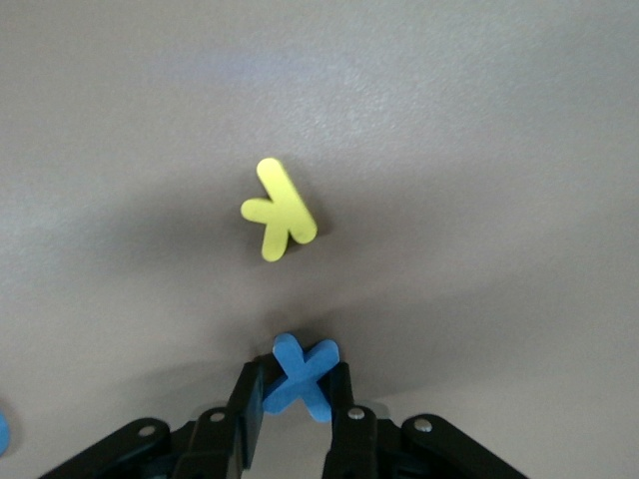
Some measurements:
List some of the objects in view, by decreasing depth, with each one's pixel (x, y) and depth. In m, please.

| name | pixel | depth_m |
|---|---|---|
| blue foam piece | [303, 371] | 0.152 |
| yellow letter K | [284, 216] | 0.141 |

